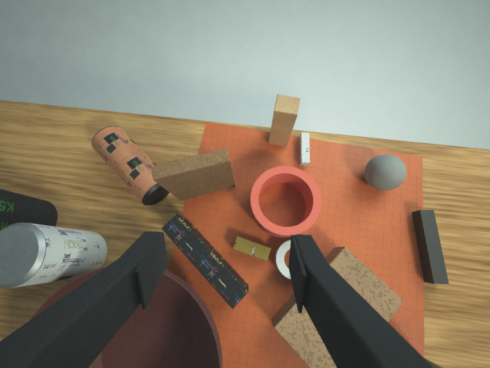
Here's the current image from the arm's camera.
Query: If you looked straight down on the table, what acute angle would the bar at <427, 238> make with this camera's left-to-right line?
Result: ~89°
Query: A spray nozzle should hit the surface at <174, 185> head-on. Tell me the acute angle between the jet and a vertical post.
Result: ~90°
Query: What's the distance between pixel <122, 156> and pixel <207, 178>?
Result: ~13.9 centimetres
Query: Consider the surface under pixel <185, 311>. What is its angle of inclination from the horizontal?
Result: ~36°
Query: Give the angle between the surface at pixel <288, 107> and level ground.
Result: ~0°
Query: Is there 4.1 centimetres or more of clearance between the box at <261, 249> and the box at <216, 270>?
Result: No
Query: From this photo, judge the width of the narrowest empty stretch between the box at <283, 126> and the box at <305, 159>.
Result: ~1.8 centimetres
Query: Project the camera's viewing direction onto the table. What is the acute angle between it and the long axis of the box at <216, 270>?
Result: ~41°
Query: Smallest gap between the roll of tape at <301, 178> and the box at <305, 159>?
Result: ~2.5 centimetres
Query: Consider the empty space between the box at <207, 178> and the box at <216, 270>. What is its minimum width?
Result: ~3.3 centimetres
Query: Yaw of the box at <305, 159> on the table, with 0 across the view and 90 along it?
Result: ~87°
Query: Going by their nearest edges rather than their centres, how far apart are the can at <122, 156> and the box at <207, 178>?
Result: ~0.6 centimetres
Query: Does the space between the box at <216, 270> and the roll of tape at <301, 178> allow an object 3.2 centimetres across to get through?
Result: Yes
